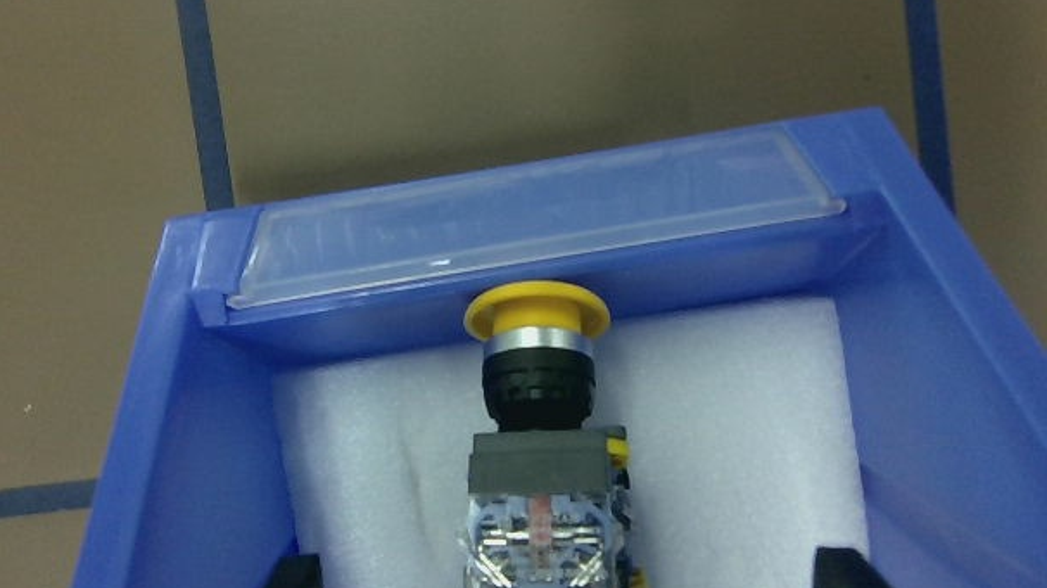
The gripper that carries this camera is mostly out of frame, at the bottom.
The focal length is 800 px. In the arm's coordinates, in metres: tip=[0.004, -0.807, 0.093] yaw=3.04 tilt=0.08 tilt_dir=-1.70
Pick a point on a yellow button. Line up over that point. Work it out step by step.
Yellow button: at (541, 443)
Going straight down, the gripper lands at: (552, 519)
Error right in the image ≈ -0.002 m
Error up in the image ≈ 0.017 m
Image right, in the arm's axes = (cos(yaw), sin(yaw)) = (cos(3.04), sin(3.04)) = (-0.995, 0.101)
Image up, in the arm's axes = (-sin(yaw), cos(yaw)) = (-0.101, -0.995)
Move = error right · image right + error up · image up = -0.002 · (-0.995, 0.101) + 0.017 · (-0.101, -0.995) = (0.000, -0.017) m
Target = tip + move = (0.004, -0.807) + (0.000, -0.017) = (0.004, -0.824) m
Distance to move = √(0.000² + (-0.017)²) = 0.017 m
Lined up before moving (within 0.02 m)? 0.017 < 0.02, so yes
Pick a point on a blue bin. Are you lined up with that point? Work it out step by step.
Blue bin: at (125, 542)
Going straight down, the gripper lands at: (552, 519)
Error right in the image ≈ -0.089 m
Error up in the image ≈ 0.005 m (measured in the arm's xy plane; from this camera angle, the point appears below the landing spot)
Image right, in the arm's axes = (cos(yaw), sin(yaw)) = (cos(3.04), sin(3.04)) = (-0.995, 0.101)
Image up, in the arm's axes = (-sin(yaw), cos(yaw)) = (-0.101, -0.995)
Move = error right · image right + error up · image up = -0.089 · (-0.995, 0.101) + 0.005 · (-0.101, -0.995) = (0.088, -0.014) m
Target = tip + move = (0.004, -0.807) + (0.088, -0.014) = (0.092, -0.821) m
Distance to move = √(0.088² + (-0.014)²) = 0.089 m
Lined up (within 0.02 m)? 0.089 ≥ 0.02, so no
